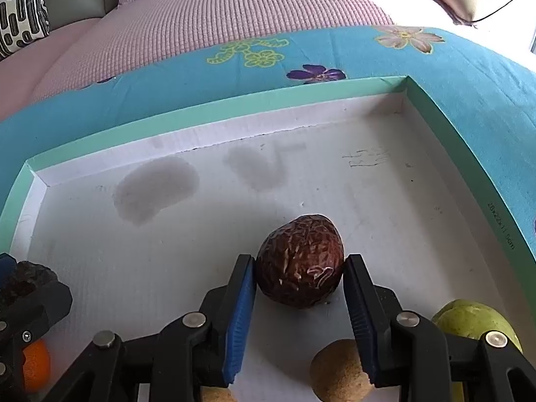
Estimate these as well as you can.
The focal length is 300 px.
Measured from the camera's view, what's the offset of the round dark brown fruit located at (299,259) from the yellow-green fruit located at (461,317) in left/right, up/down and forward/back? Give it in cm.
Left 5.6 cm, up 1.9 cm, forward 2.3 cm

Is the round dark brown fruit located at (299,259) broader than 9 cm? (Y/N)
N

